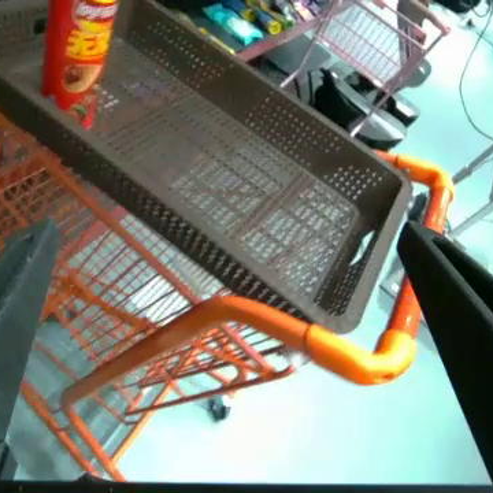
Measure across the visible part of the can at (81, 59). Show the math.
Physical span ≈ 6.3 cm
Endpoints: (44, 52), (103, 64)
Apparent span = sqrt((103 - 44)^2 + (64 - 52)^2) = 60 px
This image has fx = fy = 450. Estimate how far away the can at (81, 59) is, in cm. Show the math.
Distance = focal length * physical span / apparent span = 450 * 6.3 / 60 = 47.2 cm
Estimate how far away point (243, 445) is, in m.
1.152
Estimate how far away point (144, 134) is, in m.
0.612
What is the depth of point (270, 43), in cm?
147.9
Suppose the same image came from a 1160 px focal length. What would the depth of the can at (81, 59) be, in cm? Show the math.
Distance = focal length * physical span / apparent span = 1160 * 6.3 / 60 = 121.8 cm
